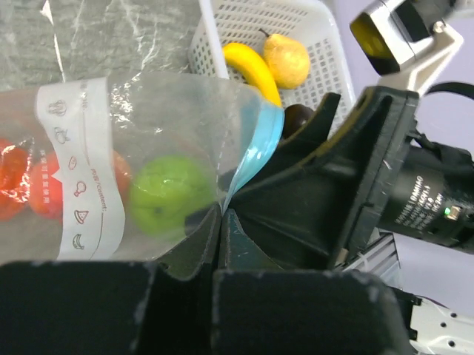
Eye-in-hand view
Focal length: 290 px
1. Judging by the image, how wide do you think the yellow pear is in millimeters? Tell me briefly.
About 63 millimeters, judging by the image.
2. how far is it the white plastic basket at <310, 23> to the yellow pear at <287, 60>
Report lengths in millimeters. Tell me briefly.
Looks like 82 millimeters.
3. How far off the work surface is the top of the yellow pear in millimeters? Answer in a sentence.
Its top is 76 millimeters up.
